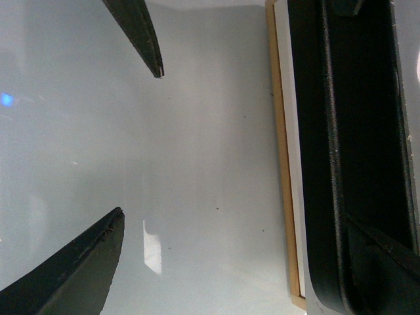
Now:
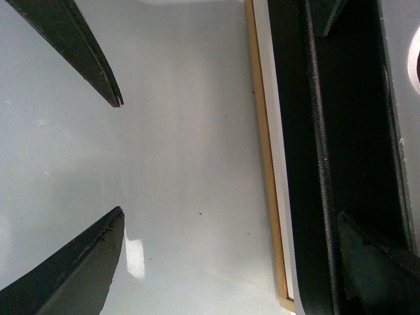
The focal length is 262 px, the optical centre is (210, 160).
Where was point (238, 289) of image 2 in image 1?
[251, 285]
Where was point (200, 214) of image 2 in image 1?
[217, 209]
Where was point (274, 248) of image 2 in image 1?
[288, 247]
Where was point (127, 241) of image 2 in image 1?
[146, 235]
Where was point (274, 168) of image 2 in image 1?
[290, 168]
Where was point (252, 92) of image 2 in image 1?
[271, 93]
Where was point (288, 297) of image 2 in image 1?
[300, 295]
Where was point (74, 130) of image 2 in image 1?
[101, 124]
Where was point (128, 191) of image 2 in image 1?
[149, 184]
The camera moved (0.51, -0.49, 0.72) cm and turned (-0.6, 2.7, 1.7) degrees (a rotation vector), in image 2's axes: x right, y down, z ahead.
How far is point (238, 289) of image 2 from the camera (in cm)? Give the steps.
In image 1: (251, 285)
Lens distortion: small
With the camera's turn undone = (251, 285) rotated by (0.6, -2.7, -1.7) degrees = (242, 280)
Shift in y = 280 - 289 = -9 px, too small to triangulate
Depth by eye ≈ 25.0 cm
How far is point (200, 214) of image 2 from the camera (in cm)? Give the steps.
In image 1: (217, 209)
Lens distortion: small
With the camera's turn undone = (217, 209) rotated by (0.6, -2.7, -1.7) degrees = (206, 206)
Shift in y = 206 - 214 = -8 px, too small to triangulate
Depth by eye ≈ 23.5 cm
